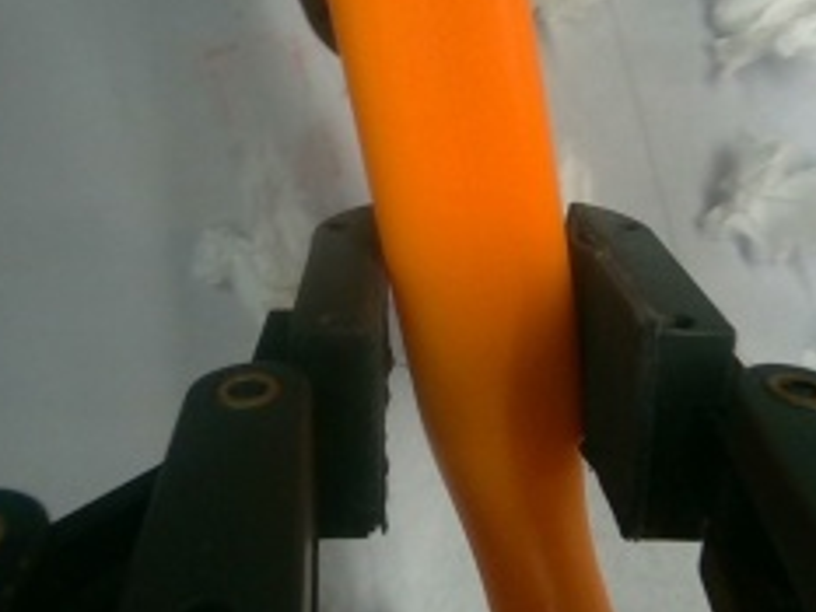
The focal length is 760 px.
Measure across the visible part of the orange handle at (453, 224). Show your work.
Physical size ≈ 2.1 cm
Edge pixels: (381, 240), (560, 203)
Size in pixels = sqrt((560 - 381)^2 + (240 - 203)^2) = 183 px
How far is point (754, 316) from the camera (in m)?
0.200
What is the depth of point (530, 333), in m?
0.088
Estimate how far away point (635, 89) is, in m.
0.216
